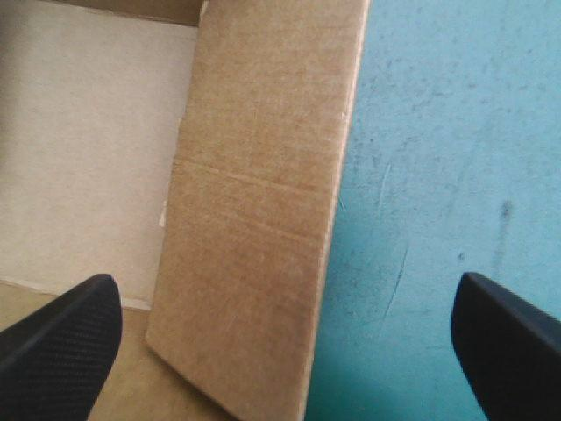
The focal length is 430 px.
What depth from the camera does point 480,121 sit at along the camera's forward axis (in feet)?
0.85

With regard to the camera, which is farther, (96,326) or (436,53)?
(436,53)

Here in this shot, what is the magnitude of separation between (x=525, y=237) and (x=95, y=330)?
0.24 m

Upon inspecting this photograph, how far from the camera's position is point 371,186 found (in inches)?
10.37

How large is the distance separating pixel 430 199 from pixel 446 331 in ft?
0.26

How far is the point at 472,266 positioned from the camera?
258 mm

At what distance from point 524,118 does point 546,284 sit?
9.8 cm

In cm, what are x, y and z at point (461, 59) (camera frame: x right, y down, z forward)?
(10.9, -7.9, 26.3)

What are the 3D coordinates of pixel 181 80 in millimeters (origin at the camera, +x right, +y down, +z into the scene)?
(-61, -68, 270)

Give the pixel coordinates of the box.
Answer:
(255, 219)

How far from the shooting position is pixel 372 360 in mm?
261

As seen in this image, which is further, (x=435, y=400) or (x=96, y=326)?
(x=435, y=400)

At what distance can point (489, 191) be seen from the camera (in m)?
0.26

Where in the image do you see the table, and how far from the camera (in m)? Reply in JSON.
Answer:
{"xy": [438, 175], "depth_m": 0.261}

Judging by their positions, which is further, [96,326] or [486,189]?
[486,189]

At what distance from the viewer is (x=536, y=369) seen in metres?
0.09

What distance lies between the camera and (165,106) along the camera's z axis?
0.883 ft

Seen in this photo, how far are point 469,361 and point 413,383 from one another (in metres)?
0.17

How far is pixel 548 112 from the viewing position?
0.26m
